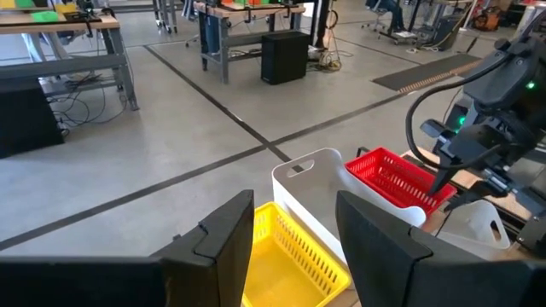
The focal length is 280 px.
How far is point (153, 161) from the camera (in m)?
2.17
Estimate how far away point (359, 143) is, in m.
2.55
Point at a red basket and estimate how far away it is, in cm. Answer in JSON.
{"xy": [398, 180], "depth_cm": 52.8}
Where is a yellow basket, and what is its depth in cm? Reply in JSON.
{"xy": [296, 277], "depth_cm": 36.8}
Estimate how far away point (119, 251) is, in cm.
149.6
